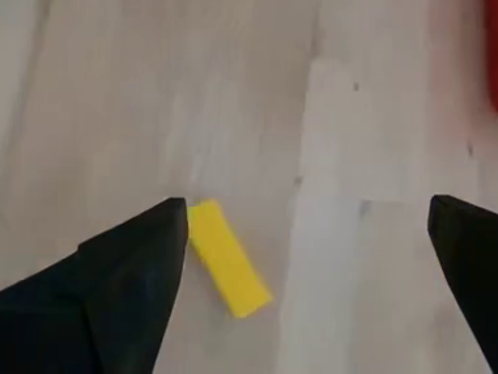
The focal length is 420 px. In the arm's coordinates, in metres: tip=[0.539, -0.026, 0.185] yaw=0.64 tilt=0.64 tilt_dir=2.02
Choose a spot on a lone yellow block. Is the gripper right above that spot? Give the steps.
Lone yellow block: pixel (229, 259)
Where the gripper would land: (247, 240)
Gap right in the picture ~ -0.013 m
Gap up in the picture ~ -0.012 m
Picture right, in the arm's axes = (cos(yaw), sin(yaw)) = (cos(0.64), sin(0.64)) = (0.802, 0.597)
Picture up, in the arm's axes = (-sin(yaw), cos(yaw)) = (-0.597, 0.802)
Move = gap right * picture right + gap up * picture up = -0.013 * (0.802, 0.597) + (-0.012) * (-0.597, 0.802) = (-0.003, -0.017) m
Goal = tip + move = (0.539, -0.026) + (-0.003, -0.017) = (0.536, -0.043) m
Distance to move = sqrt((-0.003)**2 + (-0.017)**2) = 0.017 m
Lined up (within 0.02 m)? 0.017 < 0.02, so yes
